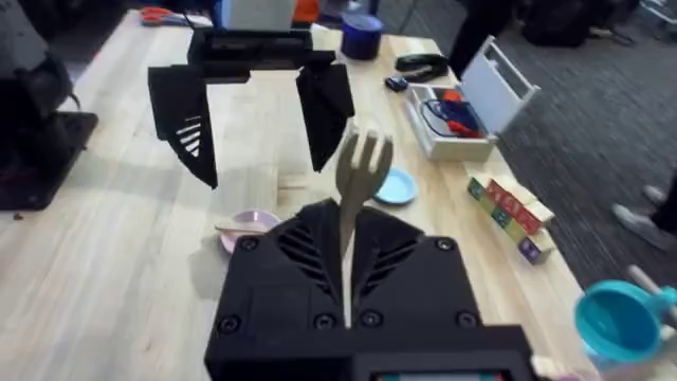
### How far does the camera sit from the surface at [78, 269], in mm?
about 434 mm

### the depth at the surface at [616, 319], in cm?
about 31.6 cm

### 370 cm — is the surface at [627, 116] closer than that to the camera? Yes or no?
yes

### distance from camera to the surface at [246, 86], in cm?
about 74.9 cm

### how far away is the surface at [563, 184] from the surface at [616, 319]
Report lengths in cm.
about 193.4 cm

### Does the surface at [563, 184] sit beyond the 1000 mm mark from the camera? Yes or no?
yes

